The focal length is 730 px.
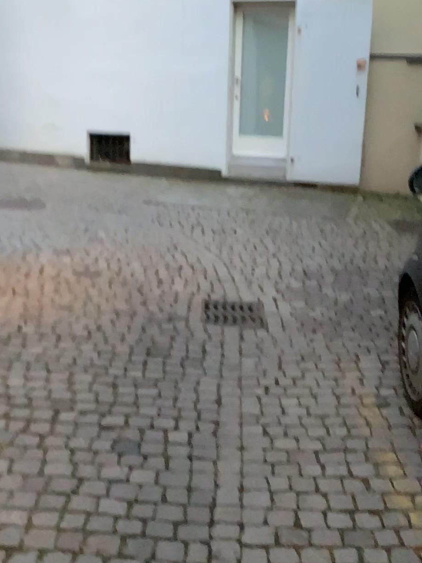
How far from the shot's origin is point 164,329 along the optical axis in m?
3.98

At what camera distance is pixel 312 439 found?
2871mm

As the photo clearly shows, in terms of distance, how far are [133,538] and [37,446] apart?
0.64 m

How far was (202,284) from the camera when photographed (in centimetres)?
481

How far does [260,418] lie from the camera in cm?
303

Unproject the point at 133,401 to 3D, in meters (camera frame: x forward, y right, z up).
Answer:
(3.11, -0.32, -0.50)

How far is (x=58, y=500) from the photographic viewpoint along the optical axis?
7.78 feet

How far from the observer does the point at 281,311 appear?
4.34 metres

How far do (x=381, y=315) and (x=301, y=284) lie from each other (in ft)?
2.41

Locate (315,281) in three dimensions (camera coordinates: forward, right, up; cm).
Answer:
(500, 71, 0)

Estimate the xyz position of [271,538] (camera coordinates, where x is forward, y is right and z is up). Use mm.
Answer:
(2261, 181, -773)

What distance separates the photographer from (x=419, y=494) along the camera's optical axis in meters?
2.48

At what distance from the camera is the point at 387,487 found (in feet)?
8.30

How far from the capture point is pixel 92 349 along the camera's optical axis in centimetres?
362
